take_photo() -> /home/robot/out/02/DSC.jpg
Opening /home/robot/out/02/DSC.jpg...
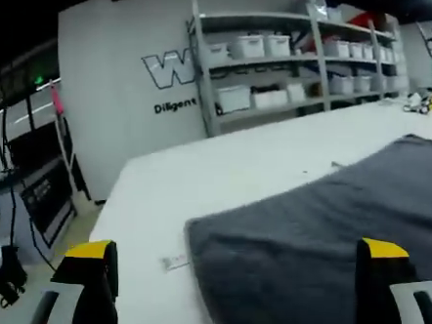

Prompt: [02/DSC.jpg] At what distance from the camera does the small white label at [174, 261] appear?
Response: Roughly 0.26 m.

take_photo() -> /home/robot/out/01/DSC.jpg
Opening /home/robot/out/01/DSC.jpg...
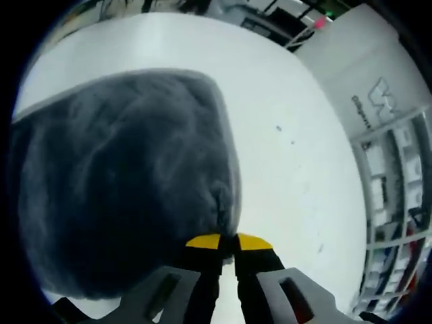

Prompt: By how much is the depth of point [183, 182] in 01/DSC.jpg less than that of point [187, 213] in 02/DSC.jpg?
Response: 0.26 m.

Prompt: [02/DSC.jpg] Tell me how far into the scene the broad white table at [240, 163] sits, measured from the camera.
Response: Roughly 0.58 m.

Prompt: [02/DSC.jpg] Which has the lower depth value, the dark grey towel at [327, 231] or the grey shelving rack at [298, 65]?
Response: The dark grey towel.

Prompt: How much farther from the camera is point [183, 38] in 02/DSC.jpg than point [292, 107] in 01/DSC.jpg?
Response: 2.04 m.

